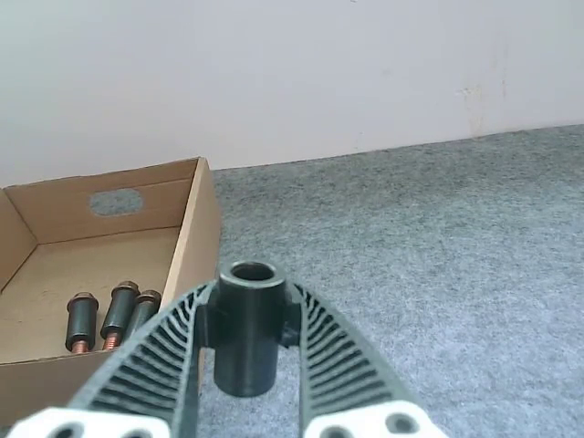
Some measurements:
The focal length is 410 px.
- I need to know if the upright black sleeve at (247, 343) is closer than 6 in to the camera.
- yes
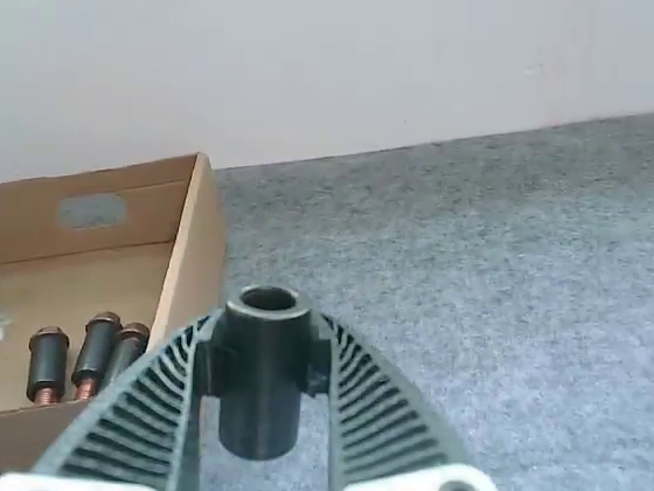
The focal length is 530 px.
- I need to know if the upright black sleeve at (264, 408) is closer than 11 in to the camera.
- yes
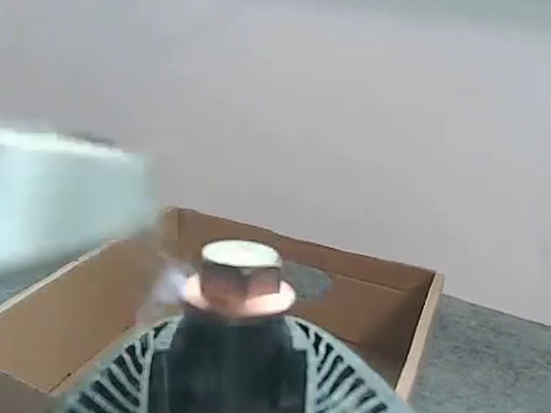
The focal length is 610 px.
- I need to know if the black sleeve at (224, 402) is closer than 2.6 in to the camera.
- no
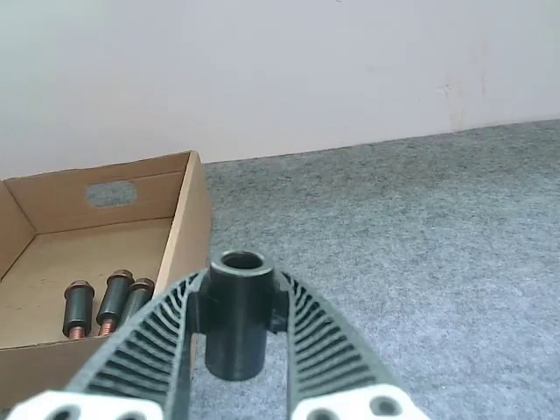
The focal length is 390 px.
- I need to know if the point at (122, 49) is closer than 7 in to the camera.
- no
